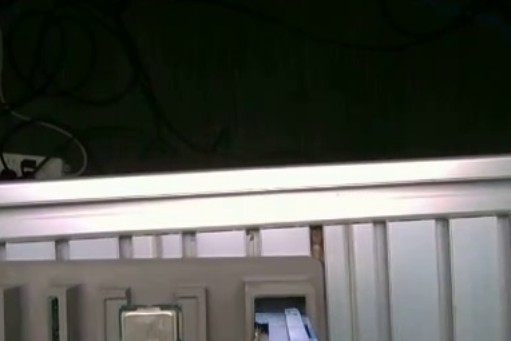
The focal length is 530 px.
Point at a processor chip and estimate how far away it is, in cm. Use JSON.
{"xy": [150, 326], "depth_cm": 31.2}
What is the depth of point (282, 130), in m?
1.17
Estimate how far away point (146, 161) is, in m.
1.16
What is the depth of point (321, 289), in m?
0.33
